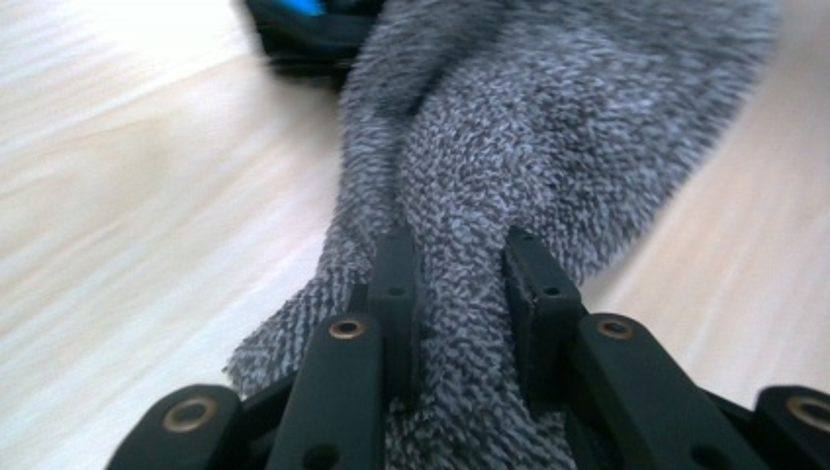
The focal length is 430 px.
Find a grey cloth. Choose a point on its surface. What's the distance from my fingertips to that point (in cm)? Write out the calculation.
Where the fingertips would meet: pixel (451, 263), depth ≈ 11.4 cm
Grey cloth: pixel (537, 112), depth ≈ 10.7 cm
Ahead = object depth − fingertip depth = 10.7 − 11.4 = -0.7 cm
Right of the fingertips ≈ 2.1 cm
Down from the fingertips ≈ -3.8 cm
Distance = √(ahead² + right² + down²) = √((-0.7)² + 2.1² + (-3.8)²) = 4.4 cm
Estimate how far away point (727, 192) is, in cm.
16.3
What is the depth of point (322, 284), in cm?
9.7
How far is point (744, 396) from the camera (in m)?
0.130
